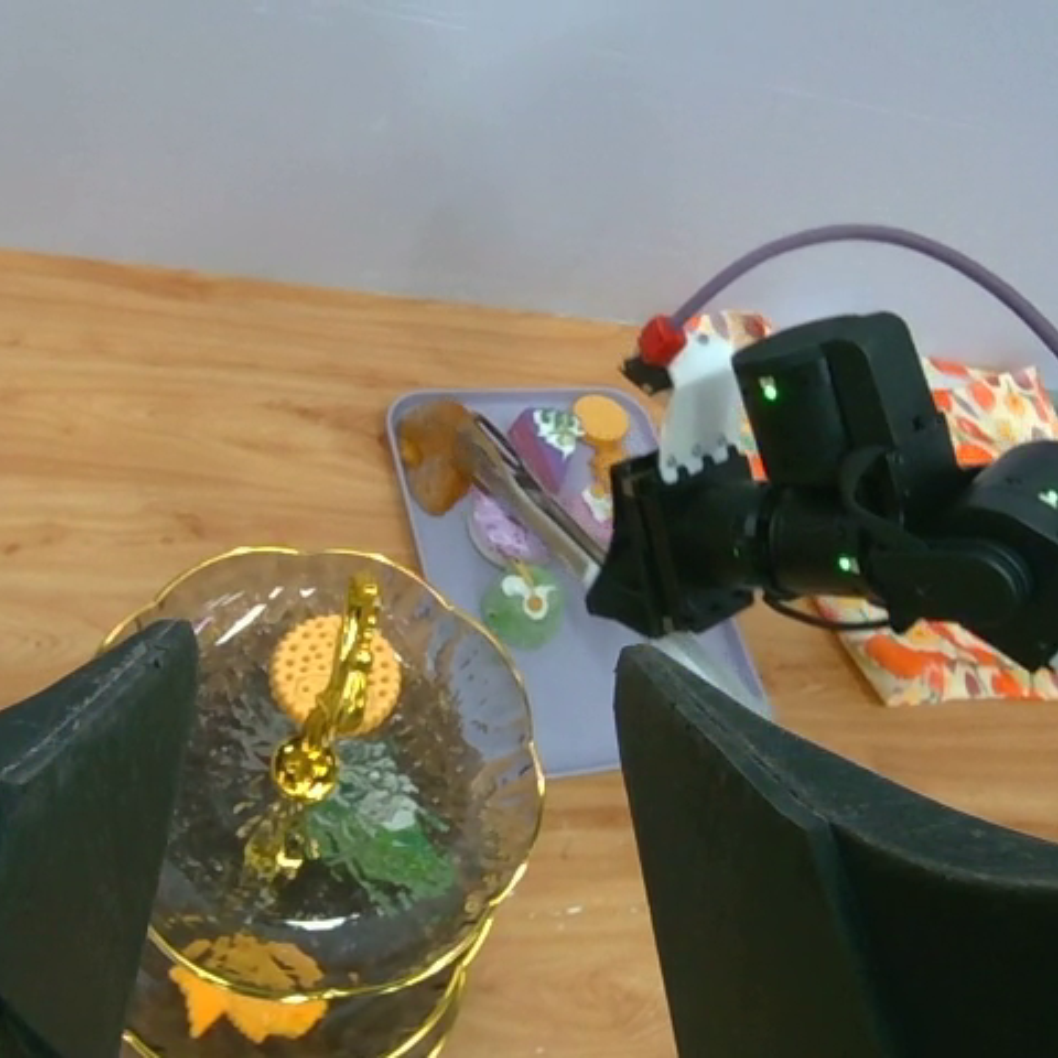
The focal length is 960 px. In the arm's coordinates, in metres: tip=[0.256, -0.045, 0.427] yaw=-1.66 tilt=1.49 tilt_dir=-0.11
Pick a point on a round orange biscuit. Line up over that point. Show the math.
Round orange biscuit: at (305, 649)
Going straight down, the gripper lands at: (286, 924)
Offset right in the image ~ -0.002 m
Offset up in the image ~ 0.096 m
Image right, in the arm's axes = (cos(yaw), sin(yaw)) = (cos(-1.66), sin(-1.66)) = (-0.089, -0.996)
Image up, in the arm's axes = (-sin(yaw), cos(yaw)) = (0.996, -0.089)
Move = offset right * image right + offset up * image up = -0.002 * (-0.089, -0.996) + 0.096 * (0.996, -0.089) = (0.096, -0.007) m
Target = tip + move = (0.256, -0.045) + (0.096, -0.007) = (0.352, -0.052) m
Length of the move = sqrt(0.096**2 + (-0.007)**2) = 0.096 m
Lined up before moving (within 0.02 m)? 0.096 >= 0.02, so no
